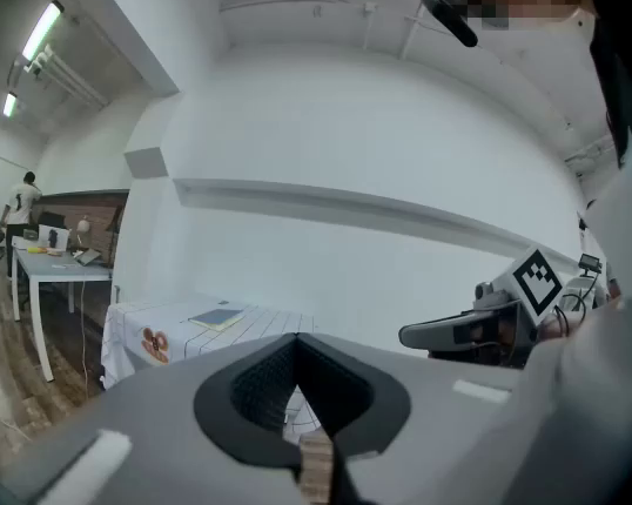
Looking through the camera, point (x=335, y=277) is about 107.3 centimetres away.
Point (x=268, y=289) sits 104.7 centimetres from the camera.
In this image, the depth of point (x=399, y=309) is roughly 107.1 centimetres.
